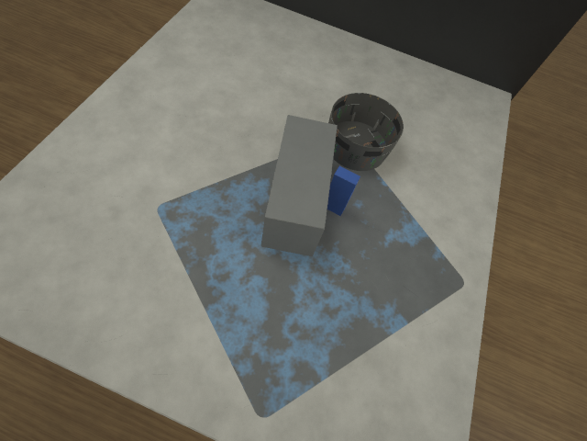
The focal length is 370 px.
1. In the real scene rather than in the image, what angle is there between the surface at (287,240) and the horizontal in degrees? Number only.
90
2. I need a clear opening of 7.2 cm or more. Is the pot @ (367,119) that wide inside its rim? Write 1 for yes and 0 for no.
1
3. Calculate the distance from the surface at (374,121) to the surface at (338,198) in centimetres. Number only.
25.3
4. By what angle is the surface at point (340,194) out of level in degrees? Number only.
90
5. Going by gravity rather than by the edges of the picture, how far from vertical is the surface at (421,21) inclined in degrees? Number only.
0
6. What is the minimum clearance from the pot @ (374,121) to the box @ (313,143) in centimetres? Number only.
1.3
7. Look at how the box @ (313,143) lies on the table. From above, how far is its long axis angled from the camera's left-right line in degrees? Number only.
81
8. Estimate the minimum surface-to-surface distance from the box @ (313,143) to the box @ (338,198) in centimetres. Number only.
0.5
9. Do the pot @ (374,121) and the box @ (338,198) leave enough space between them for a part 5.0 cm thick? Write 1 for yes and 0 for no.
1
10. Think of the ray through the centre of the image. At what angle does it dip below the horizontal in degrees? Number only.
60
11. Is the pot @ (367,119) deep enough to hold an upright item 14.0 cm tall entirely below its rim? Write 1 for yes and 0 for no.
0
